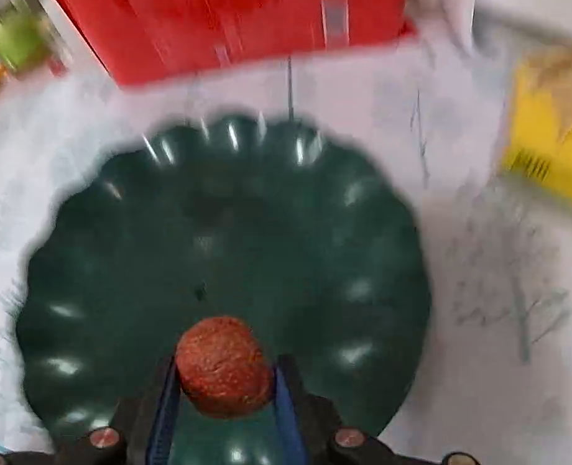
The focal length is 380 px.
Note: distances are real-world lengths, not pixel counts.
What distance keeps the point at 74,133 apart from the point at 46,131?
0.047m

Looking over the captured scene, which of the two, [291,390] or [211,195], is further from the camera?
[211,195]

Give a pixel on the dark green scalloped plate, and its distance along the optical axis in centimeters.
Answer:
(223, 237), 22.3 centimeters

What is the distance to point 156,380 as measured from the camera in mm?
96

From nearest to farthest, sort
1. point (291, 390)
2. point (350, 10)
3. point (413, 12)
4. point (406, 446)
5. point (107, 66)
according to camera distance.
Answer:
point (291, 390) → point (406, 446) → point (350, 10) → point (107, 66) → point (413, 12)

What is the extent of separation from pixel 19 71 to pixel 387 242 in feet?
1.636

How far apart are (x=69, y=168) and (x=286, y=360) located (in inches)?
10.65

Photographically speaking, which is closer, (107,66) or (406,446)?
(406,446)

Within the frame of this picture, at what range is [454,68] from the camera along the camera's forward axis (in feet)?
0.969

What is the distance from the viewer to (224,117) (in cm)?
24.7

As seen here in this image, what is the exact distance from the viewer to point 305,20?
0.279m

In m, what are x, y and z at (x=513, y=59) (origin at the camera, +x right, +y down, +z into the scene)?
(0.208, -0.156, 0.271)

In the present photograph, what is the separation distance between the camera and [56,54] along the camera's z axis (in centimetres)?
38.6

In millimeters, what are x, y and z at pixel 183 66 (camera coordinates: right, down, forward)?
(-86, -150, 306)

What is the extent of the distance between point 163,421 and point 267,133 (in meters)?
0.194

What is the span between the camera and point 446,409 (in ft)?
0.548

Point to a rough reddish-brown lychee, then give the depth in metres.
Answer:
(222,366), 0.098 metres

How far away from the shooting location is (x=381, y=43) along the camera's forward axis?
0.309 meters

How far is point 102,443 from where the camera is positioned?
2.66 inches
